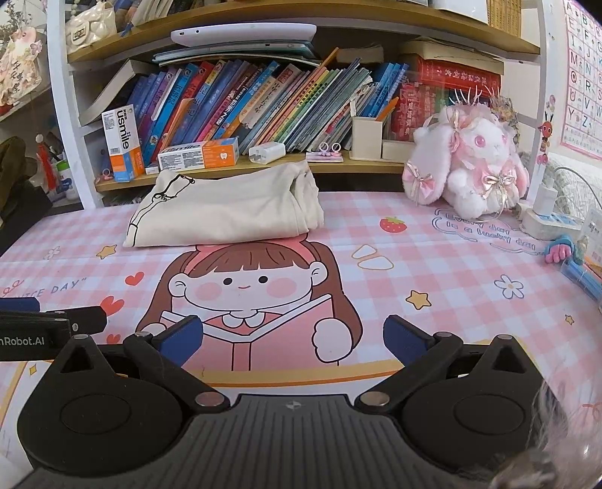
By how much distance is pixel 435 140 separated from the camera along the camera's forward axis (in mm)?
361

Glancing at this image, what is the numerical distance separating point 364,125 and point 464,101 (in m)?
0.226

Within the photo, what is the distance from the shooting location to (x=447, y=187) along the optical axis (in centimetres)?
36.6

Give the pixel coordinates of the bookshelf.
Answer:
(263, 167)

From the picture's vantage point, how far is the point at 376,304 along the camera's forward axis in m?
0.249

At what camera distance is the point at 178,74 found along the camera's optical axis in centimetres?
41.6

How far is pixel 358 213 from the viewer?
391 mm

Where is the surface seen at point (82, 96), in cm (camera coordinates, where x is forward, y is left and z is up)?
(40.6, 44.4, 32.6)

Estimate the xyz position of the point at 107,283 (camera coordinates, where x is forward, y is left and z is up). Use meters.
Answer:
(0.286, 0.222, -0.042)

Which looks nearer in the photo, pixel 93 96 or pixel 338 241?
pixel 338 241

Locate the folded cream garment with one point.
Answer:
[229, 211]

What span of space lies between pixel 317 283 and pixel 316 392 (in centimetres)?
11.9

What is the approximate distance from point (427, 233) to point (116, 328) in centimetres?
38.8

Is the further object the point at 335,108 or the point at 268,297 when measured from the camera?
the point at 335,108

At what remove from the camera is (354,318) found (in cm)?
23.9

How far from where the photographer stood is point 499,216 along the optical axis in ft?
1.239

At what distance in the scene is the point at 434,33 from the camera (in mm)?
375

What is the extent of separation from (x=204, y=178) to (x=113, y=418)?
476 mm

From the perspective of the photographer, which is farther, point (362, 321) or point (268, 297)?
point (268, 297)
